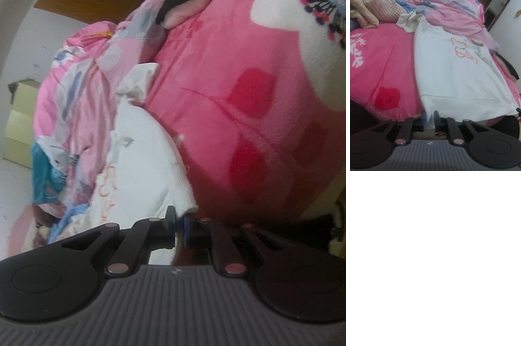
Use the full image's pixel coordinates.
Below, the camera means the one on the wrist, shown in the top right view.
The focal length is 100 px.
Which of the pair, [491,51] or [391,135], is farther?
[491,51]

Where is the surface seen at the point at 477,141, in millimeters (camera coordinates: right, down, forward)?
(30, 39, 58)

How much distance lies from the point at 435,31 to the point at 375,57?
1.146 feet

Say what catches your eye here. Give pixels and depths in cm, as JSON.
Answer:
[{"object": "white sweater", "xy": [455, 73], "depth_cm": 28.7}, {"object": "hot-pink blanket", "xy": [369, 73], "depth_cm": 16.3}]

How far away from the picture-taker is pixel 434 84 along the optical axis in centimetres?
21.8

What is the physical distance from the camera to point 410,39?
12.33 inches

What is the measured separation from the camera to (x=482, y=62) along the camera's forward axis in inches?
19.01

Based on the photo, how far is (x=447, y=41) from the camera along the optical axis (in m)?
0.431

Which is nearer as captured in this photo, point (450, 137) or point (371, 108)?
point (450, 137)

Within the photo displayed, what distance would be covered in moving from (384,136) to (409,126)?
0.084ft

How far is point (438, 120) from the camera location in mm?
106

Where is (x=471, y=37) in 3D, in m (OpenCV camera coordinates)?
(0.269, -0.354, 0.642)

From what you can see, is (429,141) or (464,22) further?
(464,22)

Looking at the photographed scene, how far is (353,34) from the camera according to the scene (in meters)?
0.211

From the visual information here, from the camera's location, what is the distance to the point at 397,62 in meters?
0.215

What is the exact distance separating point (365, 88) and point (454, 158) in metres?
0.171

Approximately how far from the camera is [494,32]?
1704 mm

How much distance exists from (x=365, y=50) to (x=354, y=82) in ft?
0.333
